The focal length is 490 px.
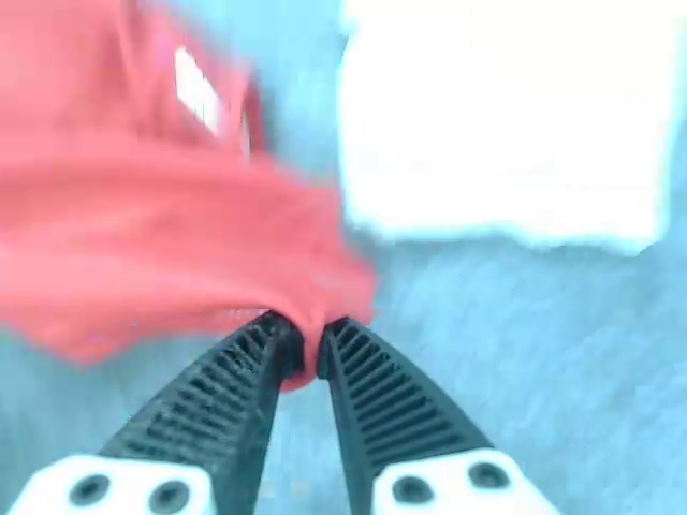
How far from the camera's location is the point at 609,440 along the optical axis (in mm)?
284

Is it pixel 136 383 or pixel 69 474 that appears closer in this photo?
pixel 69 474

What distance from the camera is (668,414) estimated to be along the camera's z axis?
0.286 metres

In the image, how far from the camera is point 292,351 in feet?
0.418

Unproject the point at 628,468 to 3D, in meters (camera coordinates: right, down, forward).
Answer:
(0.170, 0.126, 0.284)

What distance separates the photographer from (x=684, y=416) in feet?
0.938

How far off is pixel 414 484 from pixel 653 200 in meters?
0.282

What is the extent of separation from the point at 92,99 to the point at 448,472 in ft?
0.839

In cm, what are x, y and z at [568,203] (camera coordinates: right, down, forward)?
(13.3, -2.8, 28.1)

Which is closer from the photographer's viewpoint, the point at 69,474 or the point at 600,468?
the point at 69,474

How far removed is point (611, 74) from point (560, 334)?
15.3 cm

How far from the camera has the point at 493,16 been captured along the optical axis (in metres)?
0.272

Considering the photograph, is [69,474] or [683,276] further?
[683,276]

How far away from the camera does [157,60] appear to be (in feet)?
0.841

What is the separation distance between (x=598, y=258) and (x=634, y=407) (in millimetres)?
89

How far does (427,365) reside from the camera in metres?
0.284

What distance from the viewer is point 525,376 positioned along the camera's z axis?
285 millimetres

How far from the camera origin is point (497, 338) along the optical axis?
28.5 centimetres

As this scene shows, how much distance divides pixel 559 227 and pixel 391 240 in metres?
0.097

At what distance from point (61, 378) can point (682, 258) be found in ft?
1.201

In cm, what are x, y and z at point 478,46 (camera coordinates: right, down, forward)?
(7.9, -11.5, 27.3)
